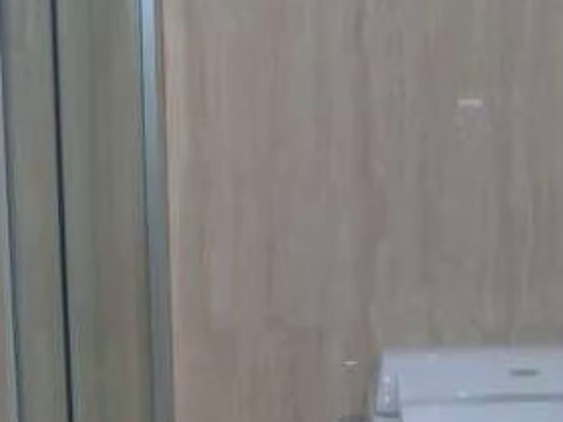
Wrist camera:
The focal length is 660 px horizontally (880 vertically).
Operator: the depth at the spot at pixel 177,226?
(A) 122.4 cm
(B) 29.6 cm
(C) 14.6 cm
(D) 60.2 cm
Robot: (A)
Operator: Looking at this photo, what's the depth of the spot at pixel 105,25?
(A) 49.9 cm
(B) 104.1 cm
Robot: (B)
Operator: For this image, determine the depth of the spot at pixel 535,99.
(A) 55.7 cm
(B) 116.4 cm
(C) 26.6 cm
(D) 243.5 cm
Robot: (B)
